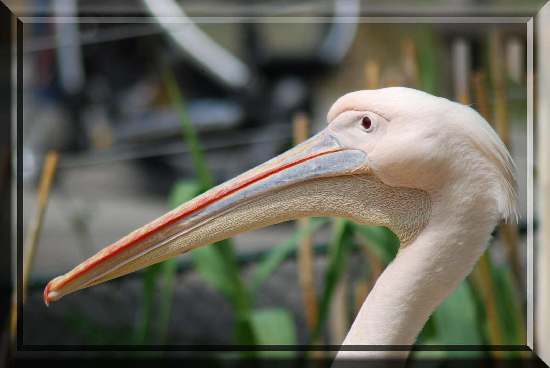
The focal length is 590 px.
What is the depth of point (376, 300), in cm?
59.3
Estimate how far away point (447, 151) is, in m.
0.556
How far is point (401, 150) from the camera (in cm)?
56.1
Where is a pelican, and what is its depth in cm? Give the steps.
Pixel: (364, 186)
Edges: (47, 285), (513, 176)
Span in the image = √((513 − 47)² + (285 − 176)²) = 479 px
Real span ≈ 48.0 cm
Distance = focal length × real span ÷ span in the image = 590 × 48.0 ÷ 479 = 59.1 cm
